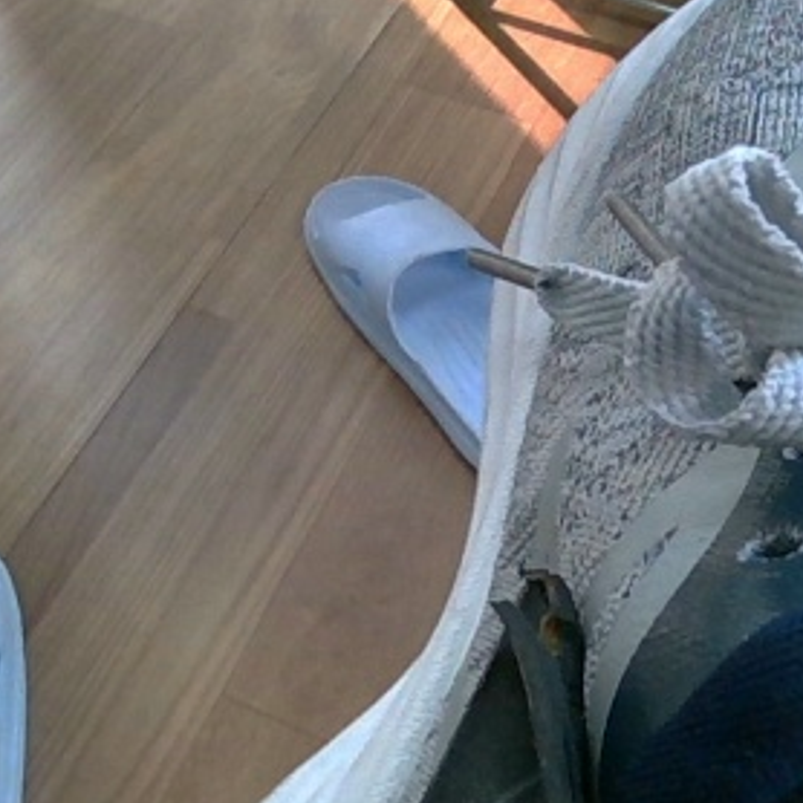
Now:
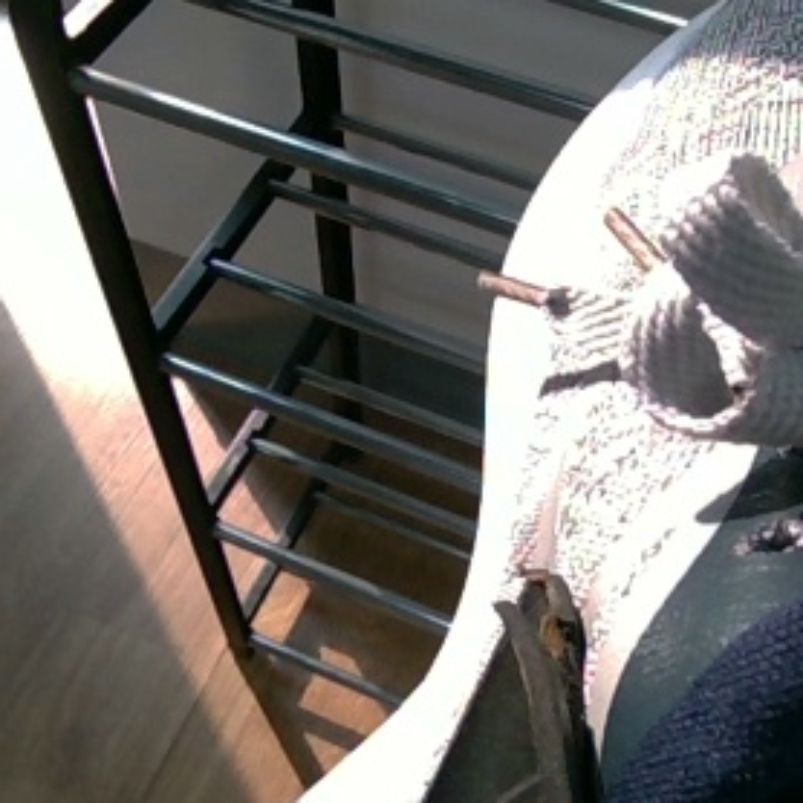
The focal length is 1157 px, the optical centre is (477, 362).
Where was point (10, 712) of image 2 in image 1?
hidden
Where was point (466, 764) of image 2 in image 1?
on the gripper
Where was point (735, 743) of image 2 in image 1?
on the gripper
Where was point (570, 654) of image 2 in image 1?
on the gripper
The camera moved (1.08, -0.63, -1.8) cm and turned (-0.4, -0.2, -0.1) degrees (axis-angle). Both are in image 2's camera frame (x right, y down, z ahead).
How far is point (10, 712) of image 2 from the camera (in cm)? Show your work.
In image 1: hidden, so can't triangulate
Depth by eye ~ 76.5 cm
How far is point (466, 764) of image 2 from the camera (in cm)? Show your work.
In image 1: it moves with the camera, so can't triangulate
Depth by eye ~ 7.2 cm
